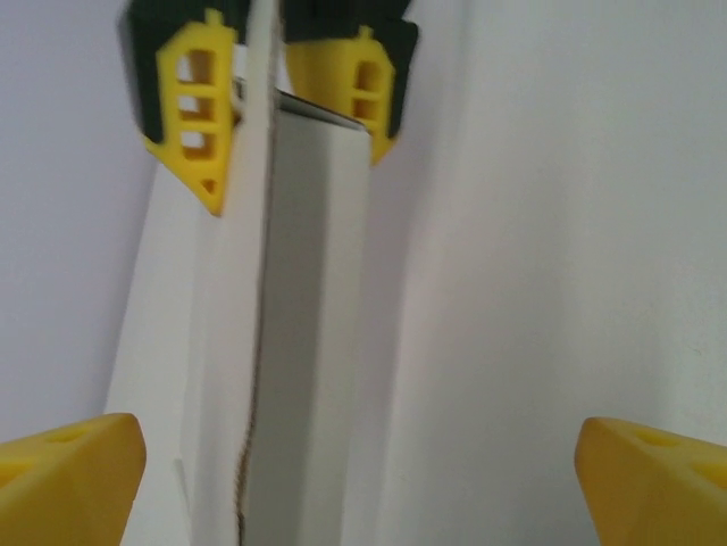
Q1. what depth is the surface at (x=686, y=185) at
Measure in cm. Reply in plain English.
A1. Approximately 17.8 cm.

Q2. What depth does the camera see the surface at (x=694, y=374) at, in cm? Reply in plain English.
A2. 16.2 cm, roughly.

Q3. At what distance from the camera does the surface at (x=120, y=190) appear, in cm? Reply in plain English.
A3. Looks like 60.3 cm.

